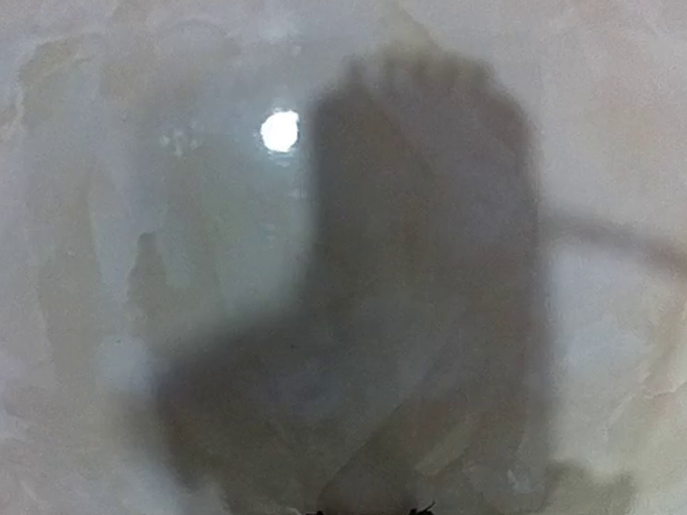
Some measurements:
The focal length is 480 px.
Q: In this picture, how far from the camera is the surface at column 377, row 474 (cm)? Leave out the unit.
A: 9.0
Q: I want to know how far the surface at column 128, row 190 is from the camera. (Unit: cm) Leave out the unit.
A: 8.0
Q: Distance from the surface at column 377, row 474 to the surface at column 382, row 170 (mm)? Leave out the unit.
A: 59
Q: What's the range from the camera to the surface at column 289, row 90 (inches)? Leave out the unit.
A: 3.0
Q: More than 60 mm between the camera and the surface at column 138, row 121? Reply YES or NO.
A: YES
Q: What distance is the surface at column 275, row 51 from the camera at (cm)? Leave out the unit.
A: 7.5
